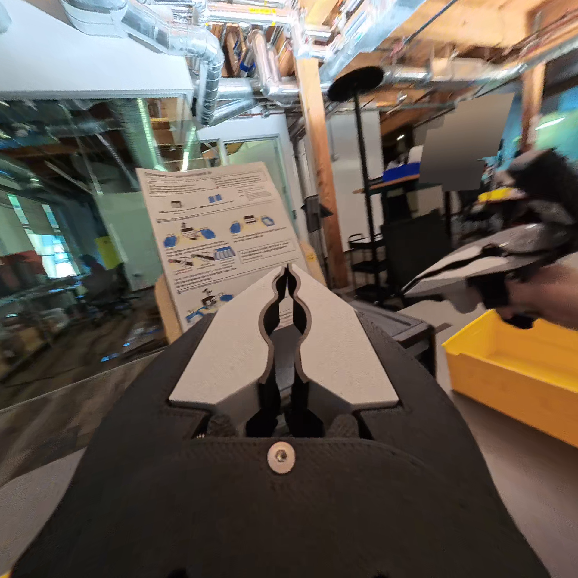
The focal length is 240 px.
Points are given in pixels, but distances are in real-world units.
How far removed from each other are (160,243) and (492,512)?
52.7cm

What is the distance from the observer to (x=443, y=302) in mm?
854

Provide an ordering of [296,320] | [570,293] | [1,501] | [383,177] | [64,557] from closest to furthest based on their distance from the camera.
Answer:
[64,557] < [296,320] < [570,293] < [1,501] < [383,177]

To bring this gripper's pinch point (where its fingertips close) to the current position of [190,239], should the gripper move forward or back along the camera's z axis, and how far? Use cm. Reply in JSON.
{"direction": "forward", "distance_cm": 33.4}

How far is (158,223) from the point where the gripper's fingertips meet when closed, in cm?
43.0

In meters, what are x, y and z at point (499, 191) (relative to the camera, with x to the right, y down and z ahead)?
(3.055, -1.420, 3.513)

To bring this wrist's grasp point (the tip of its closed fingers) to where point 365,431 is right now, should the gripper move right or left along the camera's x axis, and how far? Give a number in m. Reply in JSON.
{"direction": "right", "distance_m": 0.019}

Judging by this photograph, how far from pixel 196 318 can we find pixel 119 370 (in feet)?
8.650

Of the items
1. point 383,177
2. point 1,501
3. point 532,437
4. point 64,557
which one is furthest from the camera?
point 383,177

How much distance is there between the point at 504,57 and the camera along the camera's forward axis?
434.3 centimetres

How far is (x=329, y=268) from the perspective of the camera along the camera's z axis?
11.280 feet

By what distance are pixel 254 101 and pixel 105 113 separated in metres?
2.007

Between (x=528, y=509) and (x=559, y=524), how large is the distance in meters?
0.025

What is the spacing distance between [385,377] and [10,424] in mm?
3109

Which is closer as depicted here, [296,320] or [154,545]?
[154,545]

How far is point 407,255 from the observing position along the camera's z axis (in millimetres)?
1071

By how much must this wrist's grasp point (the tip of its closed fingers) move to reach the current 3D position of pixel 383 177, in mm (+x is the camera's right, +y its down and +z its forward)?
(937, -1093, 2254)

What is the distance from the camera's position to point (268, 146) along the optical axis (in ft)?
13.397

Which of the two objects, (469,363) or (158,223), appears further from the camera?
(158,223)

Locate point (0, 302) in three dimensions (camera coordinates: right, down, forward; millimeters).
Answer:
(-3362, 163, 2822)

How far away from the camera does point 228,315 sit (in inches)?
3.74

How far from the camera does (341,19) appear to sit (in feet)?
7.847

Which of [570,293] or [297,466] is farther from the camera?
[570,293]

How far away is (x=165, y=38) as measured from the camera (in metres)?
1.993

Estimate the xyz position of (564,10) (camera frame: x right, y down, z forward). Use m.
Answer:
(4.321, -4.359, 3.802)

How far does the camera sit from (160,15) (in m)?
2.006

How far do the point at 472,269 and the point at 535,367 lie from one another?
429mm
